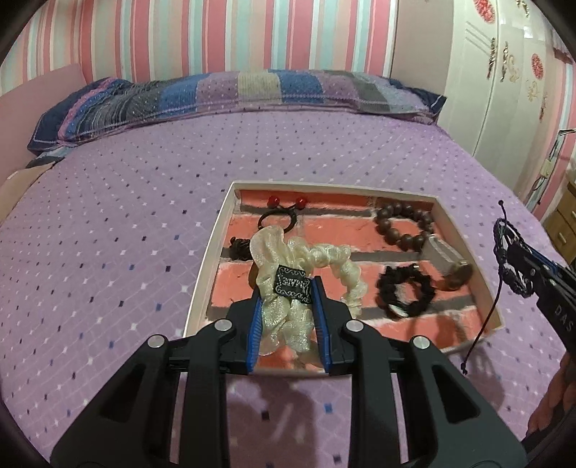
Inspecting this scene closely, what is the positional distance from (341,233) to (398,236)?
7.7cm

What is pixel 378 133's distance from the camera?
2.023 feet

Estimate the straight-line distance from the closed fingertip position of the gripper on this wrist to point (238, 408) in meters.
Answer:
0.118

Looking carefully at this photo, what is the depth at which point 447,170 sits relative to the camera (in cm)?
47.1

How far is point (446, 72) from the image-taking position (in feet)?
2.174

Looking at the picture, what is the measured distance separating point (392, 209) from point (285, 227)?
0.162 meters

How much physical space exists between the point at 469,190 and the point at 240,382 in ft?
1.941

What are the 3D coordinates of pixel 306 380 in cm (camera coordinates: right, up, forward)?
(1.6, -12.7, 15.7)

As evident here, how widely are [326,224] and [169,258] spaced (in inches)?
8.12

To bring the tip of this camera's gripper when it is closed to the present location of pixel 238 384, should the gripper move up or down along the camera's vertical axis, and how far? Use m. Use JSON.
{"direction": "down", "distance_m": 0.095}

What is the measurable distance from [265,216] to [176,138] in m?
0.449

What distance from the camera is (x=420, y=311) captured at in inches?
7.53

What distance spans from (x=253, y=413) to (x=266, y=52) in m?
1.550

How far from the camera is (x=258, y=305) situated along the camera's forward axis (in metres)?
0.090

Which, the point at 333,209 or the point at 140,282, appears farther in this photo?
the point at 333,209

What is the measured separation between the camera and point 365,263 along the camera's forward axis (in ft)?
0.820

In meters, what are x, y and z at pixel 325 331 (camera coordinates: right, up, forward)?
(0.014, -0.036, 0.073)

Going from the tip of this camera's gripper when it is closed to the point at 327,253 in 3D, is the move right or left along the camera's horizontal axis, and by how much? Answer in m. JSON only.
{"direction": "right", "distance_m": 0.021}

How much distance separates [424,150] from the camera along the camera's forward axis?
0.561 meters

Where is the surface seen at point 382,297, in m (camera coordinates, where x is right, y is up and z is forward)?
(0.096, -0.069, 0.205)

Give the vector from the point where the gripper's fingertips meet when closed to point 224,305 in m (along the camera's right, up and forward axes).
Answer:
(-0.062, -0.040, 0.074)

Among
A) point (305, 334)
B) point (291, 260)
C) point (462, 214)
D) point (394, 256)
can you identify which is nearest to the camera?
point (305, 334)

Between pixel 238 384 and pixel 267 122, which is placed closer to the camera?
pixel 238 384

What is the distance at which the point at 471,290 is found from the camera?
0.211 m

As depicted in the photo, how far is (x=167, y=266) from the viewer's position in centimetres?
23.1

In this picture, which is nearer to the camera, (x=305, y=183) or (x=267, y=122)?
(x=305, y=183)

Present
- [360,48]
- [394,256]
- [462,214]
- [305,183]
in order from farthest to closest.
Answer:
[360,48] > [462,214] > [305,183] > [394,256]
